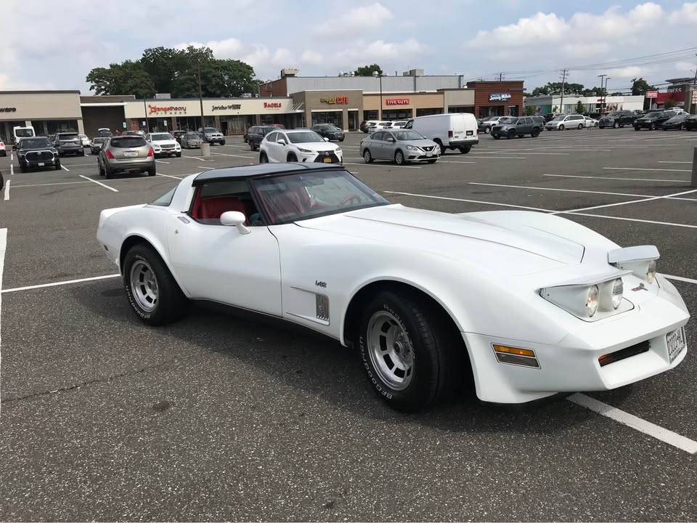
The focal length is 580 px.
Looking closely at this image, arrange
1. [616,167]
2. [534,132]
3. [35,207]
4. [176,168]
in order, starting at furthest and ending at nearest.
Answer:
1. [534,132]
2. [176,168]
3. [616,167]
4. [35,207]

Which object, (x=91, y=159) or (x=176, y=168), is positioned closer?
(x=176, y=168)

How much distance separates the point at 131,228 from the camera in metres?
5.04

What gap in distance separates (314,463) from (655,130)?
52.4m

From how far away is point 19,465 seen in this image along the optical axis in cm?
295

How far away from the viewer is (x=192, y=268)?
4484 mm

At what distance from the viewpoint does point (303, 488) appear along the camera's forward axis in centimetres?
268

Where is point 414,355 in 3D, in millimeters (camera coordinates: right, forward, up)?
(353, 3070, -499)

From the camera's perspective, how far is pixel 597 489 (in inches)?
101

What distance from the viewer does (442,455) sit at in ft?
9.46

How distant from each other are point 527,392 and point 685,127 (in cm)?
5092

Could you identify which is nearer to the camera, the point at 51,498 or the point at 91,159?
the point at 51,498

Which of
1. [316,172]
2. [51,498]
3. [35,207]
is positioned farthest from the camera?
[35,207]

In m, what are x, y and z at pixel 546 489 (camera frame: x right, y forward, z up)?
(0.89, 2.59, -1.02)

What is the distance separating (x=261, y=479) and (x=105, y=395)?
1490 millimetres

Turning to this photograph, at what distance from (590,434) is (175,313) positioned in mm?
3292

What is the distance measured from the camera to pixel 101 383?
12.7ft

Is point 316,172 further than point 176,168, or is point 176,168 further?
point 176,168

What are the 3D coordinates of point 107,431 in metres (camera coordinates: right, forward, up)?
(-1.36, 3.27, -0.96)

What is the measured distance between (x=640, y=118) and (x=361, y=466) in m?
52.5

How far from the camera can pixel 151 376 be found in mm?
3963

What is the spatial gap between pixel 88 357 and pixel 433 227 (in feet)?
9.00

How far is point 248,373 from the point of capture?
395 cm
